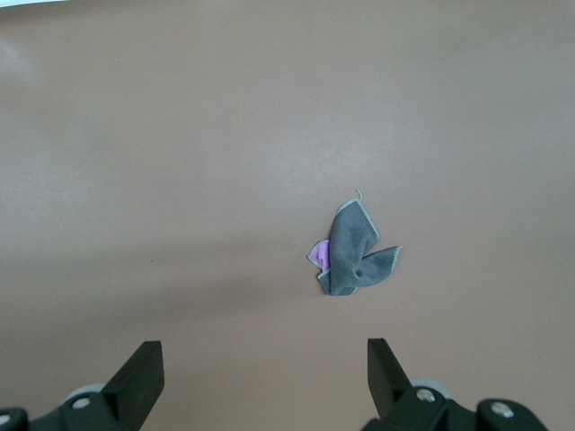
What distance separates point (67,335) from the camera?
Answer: approx. 24.7 inches
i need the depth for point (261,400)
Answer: approx. 25.6 inches
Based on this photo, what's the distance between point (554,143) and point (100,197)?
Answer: approx. 32.7 inches
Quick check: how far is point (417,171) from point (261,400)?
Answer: approx. 20.3 inches
